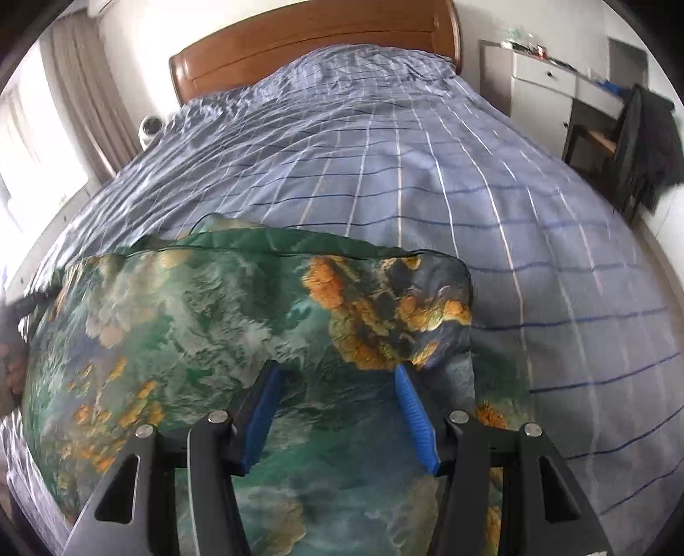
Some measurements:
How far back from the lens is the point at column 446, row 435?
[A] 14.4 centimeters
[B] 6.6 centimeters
B
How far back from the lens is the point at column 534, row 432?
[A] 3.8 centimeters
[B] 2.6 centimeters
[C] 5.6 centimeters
C
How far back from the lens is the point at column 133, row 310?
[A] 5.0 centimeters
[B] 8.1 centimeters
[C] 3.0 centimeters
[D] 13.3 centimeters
D
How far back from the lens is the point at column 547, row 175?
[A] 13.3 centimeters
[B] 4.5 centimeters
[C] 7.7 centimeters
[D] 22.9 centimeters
D
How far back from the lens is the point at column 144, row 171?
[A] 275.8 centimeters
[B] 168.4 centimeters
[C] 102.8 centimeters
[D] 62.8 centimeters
D
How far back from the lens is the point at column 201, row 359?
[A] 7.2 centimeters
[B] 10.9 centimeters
B
